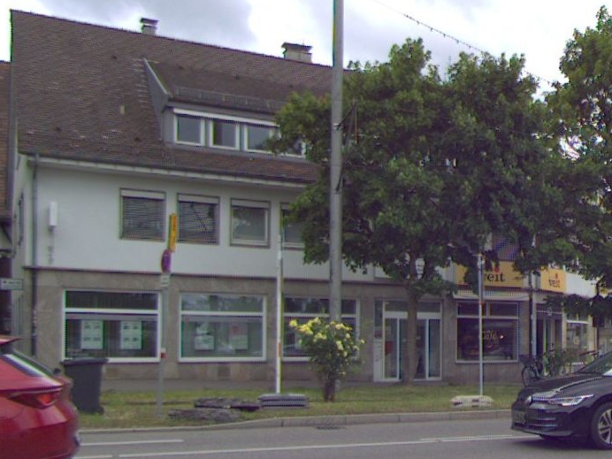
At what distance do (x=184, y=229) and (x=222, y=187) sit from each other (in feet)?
5.89

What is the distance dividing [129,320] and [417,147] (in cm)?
1037

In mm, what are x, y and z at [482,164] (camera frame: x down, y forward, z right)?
(-1840, 24545, 4939)

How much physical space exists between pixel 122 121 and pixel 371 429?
19158mm

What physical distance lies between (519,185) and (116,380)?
63.0 ft

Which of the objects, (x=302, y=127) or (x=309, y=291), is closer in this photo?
(x=302, y=127)

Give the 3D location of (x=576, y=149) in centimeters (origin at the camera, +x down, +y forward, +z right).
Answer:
(-233, 2492, 784)

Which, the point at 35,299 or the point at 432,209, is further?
the point at 35,299

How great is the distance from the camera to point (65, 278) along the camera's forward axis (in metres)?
28.4

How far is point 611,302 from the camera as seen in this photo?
86.0 feet

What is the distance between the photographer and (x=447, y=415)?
50.3 feet

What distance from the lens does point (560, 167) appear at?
29434mm

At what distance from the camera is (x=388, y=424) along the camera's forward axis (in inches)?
550

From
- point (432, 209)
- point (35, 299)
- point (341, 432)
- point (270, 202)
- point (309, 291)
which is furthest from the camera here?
point (309, 291)

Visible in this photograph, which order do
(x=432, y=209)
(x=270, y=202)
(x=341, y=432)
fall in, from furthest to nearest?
(x=270, y=202) > (x=432, y=209) > (x=341, y=432)

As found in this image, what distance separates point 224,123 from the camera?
34435 mm

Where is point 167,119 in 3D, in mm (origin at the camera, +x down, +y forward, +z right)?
(-3255, 30020, -4143)

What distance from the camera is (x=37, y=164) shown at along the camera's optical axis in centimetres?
2855

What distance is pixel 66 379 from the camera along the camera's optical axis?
7.73 meters

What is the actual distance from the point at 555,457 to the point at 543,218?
69.1 feet

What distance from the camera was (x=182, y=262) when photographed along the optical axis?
29.5 metres

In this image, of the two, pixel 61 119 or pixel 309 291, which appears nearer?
pixel 61 119

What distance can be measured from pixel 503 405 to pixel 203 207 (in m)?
18.0
